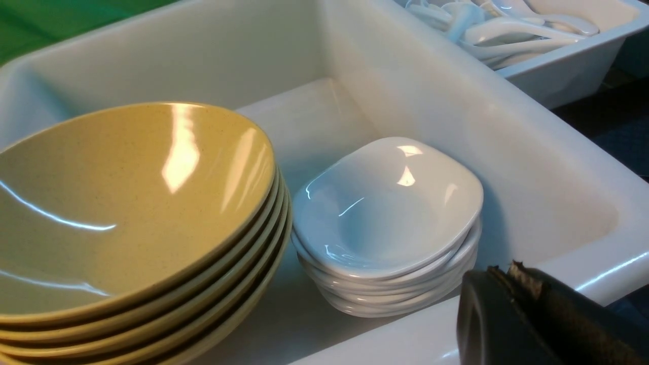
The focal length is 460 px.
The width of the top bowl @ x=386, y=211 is thirteen centimetres.
